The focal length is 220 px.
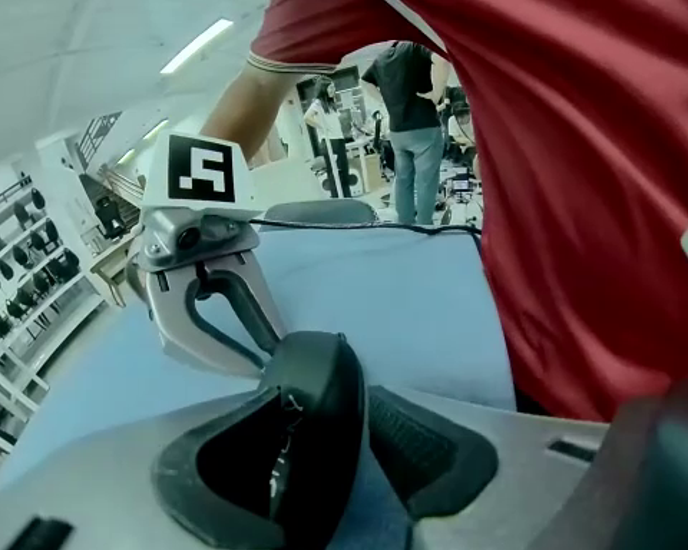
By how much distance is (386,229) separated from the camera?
0.367 m

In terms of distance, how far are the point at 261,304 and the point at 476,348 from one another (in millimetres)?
187

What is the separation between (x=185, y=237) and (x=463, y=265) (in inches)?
11.41

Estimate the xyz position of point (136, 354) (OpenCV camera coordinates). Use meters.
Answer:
(-0.303, 0.116, 0.225)

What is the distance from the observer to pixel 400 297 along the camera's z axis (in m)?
0.239

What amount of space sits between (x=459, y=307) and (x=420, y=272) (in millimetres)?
69

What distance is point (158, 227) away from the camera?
0.112m

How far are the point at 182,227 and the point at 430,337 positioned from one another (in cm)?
21.7

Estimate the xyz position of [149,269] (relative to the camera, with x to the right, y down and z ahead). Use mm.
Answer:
(-126, -4, 110)

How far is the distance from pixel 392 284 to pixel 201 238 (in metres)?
0.205

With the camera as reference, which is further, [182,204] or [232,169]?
[232,169]

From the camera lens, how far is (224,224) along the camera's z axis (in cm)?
15.7

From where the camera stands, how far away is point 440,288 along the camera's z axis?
0.773 ft

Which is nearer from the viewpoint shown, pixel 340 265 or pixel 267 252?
pixel 340 265

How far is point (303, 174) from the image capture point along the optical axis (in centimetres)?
89.9

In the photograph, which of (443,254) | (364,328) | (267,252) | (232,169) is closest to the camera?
(232,169)

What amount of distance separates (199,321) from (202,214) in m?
0.077

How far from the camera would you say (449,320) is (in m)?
0.200

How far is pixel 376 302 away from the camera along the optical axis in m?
0.239

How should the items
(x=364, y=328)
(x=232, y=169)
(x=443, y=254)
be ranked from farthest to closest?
(x=443, y=254), (x=364, y=328), (x=232, y=169)

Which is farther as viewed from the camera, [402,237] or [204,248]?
[402,237]

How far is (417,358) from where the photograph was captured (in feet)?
0.575

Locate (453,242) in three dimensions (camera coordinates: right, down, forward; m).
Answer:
(0.160, -0.047, 0.300)
